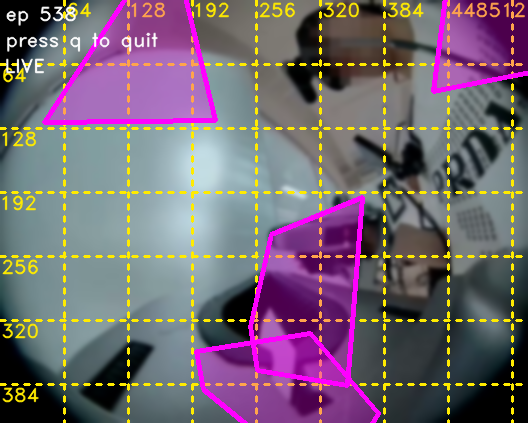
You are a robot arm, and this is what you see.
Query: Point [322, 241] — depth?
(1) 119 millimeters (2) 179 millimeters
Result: 1
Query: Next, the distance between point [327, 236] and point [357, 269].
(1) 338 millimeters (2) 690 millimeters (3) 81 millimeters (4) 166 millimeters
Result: 3
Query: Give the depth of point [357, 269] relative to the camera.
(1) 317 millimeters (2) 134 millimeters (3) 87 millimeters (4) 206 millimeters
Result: 2
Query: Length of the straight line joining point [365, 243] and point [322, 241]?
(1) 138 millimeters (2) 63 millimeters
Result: 2
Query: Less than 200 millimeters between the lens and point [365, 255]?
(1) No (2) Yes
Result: 2
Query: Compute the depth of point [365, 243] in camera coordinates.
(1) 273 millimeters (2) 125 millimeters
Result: 2
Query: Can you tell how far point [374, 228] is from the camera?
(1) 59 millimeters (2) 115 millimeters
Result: 2
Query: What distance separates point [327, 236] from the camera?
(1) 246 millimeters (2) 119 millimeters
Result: 2
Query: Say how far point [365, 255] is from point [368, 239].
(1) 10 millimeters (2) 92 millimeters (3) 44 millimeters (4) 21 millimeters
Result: 4
